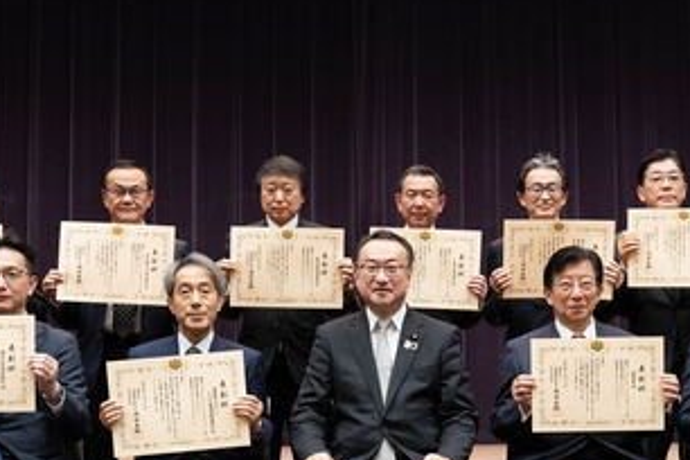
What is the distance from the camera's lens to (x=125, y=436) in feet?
12.2

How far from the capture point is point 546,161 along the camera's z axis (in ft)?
15.4

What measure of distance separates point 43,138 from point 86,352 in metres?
4.22

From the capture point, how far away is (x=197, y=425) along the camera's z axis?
3725 mm

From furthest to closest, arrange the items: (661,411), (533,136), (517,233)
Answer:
(533,136)
(517,233)
(661,411)

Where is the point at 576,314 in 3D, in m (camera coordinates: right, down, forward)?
(0.80, 0.29, 3.97)

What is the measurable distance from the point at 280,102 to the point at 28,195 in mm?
1927

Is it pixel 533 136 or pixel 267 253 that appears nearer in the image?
pixel 267 253

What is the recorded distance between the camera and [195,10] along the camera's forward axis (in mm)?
8517

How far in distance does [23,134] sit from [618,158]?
14.1ft

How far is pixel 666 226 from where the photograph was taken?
4.36 meters

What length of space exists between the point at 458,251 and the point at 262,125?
4229 mm

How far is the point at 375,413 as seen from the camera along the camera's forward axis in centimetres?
391

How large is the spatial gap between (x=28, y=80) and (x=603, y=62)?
13.6 ft

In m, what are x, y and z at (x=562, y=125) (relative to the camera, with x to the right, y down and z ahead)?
(1.57, -0.75, 8.39)

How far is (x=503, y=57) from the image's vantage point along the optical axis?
8.41 m

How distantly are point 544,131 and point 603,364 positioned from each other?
15.8ft

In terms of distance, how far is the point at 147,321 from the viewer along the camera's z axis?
179 inches

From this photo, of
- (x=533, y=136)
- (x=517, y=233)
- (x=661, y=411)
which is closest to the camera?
(x=661, y=411)

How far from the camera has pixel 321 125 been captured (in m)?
8.43

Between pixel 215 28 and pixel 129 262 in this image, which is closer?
pixel 129 262

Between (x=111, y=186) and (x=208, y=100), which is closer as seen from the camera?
(x=111, y=186)

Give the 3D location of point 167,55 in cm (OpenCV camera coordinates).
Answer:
(-126, -124, 851)
